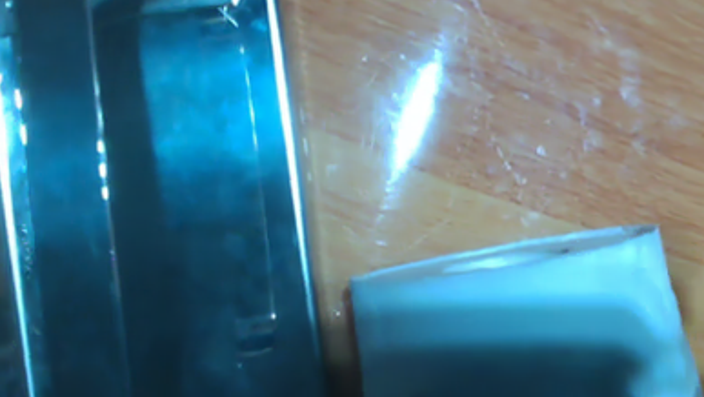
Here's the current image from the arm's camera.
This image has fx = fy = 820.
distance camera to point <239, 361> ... 271 millimetres
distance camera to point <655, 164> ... 273 millimetres
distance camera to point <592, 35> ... 275 millimetres
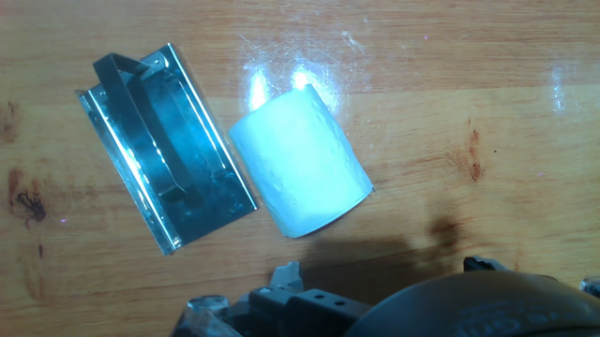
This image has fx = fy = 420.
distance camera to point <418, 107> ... 424 millimetres
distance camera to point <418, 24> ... 422 millimetres
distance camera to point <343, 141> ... 366 millimetres
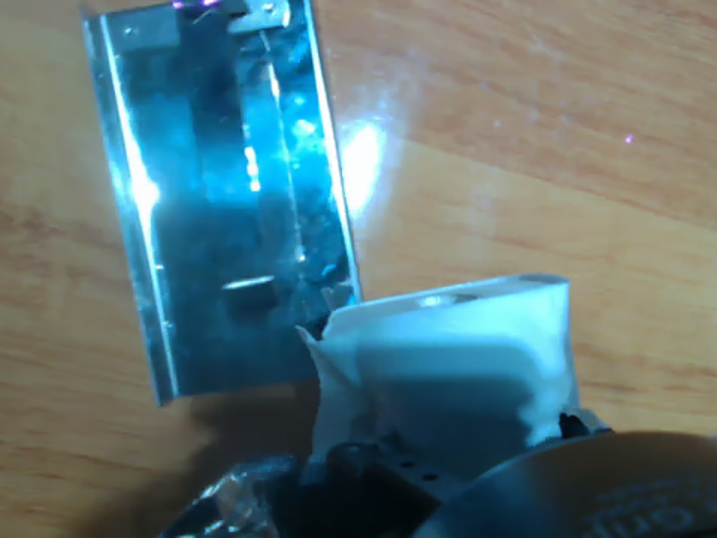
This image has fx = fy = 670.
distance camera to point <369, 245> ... 314 millimetres
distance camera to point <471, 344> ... 176 millimetres
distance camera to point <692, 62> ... 330 millimetres
